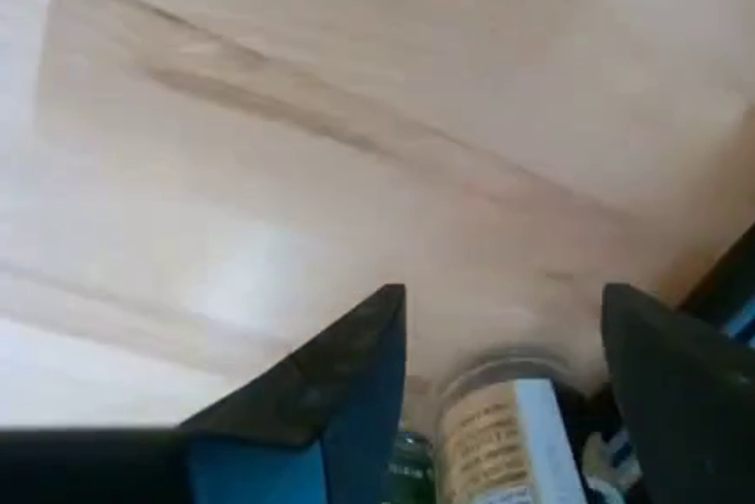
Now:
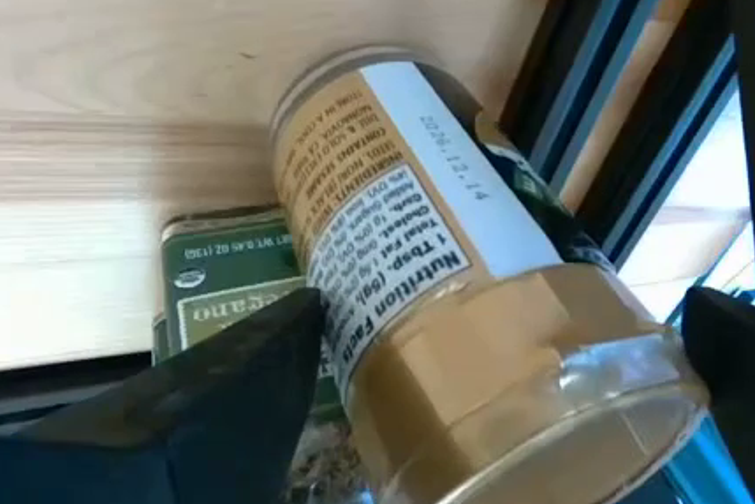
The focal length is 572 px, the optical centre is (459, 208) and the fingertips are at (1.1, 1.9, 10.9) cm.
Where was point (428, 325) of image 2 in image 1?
out of view
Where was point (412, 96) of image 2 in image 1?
[544, 418]
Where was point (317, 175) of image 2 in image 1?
[469, 461]
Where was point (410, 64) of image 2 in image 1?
[549, 381]
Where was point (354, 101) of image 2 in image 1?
[504, 410]
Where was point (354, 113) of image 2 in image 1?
[502, 422]
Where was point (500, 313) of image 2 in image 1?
out of view
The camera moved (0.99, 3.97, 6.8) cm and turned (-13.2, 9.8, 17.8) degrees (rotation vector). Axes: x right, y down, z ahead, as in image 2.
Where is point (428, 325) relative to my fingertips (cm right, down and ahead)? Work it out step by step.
In image 1: out of view, so can't triangulate
Depth by eye ≈ 9.1 cm
Right of the camera = (x - centre x) × depth / focal length = (428 - 459) × 9.1 / 572 = -0.5 cm
Down from the camera = (y - centre y) × depth / focal length = (325 - 208) × 9.1 / 572 = 1.9 cm
From the fingertips = (right, down, depth) - fingertips = (-0.5, 1.9, 9.1) - (1.1, 1.9, 10.9) = (-1.6, 0.0, -1.8) cm
Would closing now pinch that exact spot? yes
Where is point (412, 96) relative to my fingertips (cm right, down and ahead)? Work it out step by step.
In image 1: (544, 418)
Lens distortion: small
Corrected for the turn = (544, 418) rotated by (13.2, -9.8, -17.8) degrees = (481, 259)
Parallax in y = 259 - 96 = 163 px
Pixels from centre = 259 - 208 = 51 px
Depth = (focal length × move down - pixels from centre × move ahead) / parallax = (572 × 3.97 - 51 × 6.8) / 163 = (2270.84 - 346.8) / 163 = 1924.04 / 163 = 11.8 cm
Right of the camera = (x - centre x) × depth / focal length = (412 - 459) × 11.8 / 572 = -1.0 cm
Down from the camera = (y - centre y) × depth / focal length = (96 - 208) × 11.8 / 572 = -2.3 cm
From the fingertips = (right, down, depth) - fingertips = (-1.0, -2.3, 11.8) - (1.1, 1.9, 10.9) = (-2.1, -4.2, 0.9) cm
Would closing now pinch that exact spot? no
